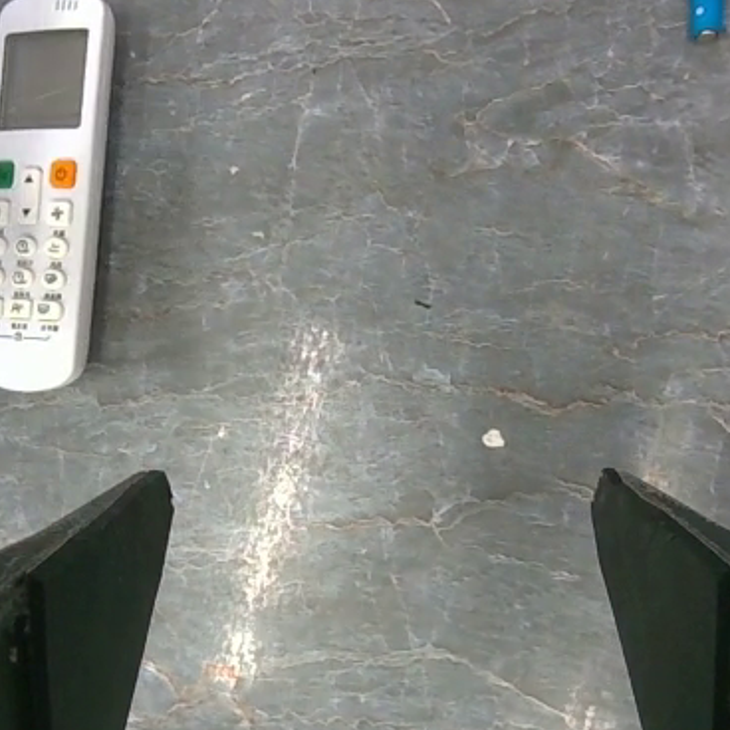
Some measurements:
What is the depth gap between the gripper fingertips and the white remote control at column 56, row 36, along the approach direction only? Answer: Approximately 197mm.
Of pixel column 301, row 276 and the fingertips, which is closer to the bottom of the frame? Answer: The fingertips.
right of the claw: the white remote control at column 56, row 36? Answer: No.
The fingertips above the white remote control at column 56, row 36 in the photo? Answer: No.
